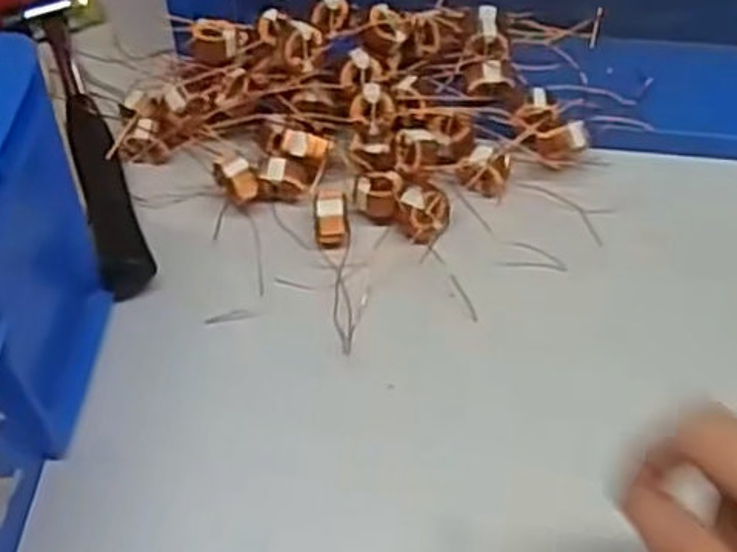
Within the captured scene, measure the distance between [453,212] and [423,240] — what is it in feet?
0.066

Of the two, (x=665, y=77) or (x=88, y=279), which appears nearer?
(x=88, y=279)

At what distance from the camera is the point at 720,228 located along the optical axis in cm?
46.3

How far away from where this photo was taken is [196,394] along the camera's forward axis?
406mm

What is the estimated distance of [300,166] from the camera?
45.9 cm

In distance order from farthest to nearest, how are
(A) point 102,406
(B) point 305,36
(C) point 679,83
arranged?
(C) point 679,83
(B) point 305,36
(A) point 102,406

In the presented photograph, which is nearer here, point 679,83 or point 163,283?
point 163,283

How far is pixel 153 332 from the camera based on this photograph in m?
0.424

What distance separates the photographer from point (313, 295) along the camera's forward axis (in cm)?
43.0

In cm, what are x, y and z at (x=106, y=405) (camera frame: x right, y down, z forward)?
(-11.2, 5.5, 40.2)

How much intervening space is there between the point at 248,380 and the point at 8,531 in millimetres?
111

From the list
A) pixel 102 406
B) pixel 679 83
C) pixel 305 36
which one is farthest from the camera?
pixel 679 83

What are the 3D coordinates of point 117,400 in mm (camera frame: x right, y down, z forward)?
(-107, 53, 403)

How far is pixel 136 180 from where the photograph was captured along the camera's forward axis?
1.596 feet

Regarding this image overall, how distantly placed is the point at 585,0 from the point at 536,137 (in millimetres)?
86

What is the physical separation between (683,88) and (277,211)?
21.8cm

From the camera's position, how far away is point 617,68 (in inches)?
19.19

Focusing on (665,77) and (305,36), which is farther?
(665,77)

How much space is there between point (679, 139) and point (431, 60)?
130 millimetres

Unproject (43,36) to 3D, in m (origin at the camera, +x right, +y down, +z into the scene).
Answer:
(-0.194, -0.143, 0.548)

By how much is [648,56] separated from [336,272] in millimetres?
205

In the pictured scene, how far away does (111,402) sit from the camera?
1.321ft

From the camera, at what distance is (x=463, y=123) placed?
1.543 feet
